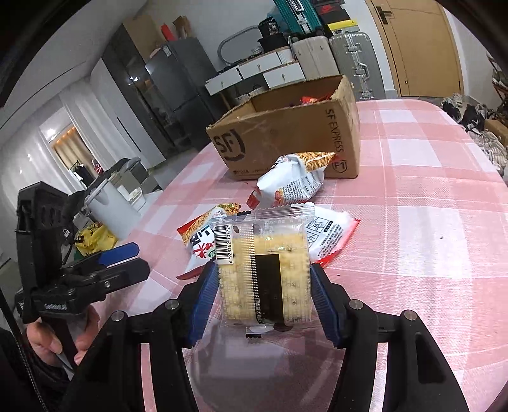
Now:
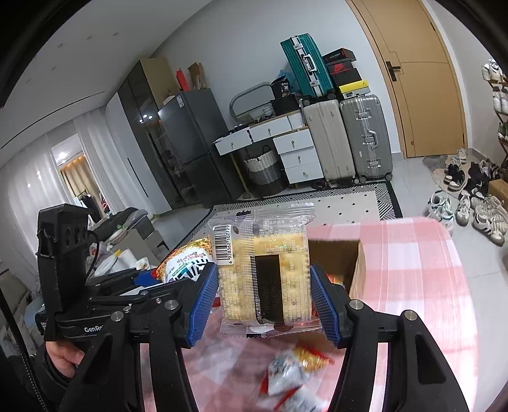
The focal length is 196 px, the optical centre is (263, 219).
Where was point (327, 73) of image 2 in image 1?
[314, 12]
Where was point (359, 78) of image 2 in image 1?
[348, 18]
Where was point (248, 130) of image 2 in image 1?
[237, 68]
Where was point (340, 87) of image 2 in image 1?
[329, 25]
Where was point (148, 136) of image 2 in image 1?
[136, 91]
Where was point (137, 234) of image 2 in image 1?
[130, 175]
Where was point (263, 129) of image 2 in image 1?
[253, 66]
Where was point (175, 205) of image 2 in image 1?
[168, 155]
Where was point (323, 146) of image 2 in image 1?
[313, 77]
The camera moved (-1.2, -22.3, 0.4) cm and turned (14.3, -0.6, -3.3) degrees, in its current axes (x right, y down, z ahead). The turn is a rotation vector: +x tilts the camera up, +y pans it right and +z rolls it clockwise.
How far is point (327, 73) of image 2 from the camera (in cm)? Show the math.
Match in image 1: (314, 12)
Lens distortion: too large to triangulate
Depth: about 143.5 cm
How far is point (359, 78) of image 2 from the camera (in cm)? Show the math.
Match in image 1: (348, 18)
Lens distortion: too large to triangulate
Depth: about 139.5 cm
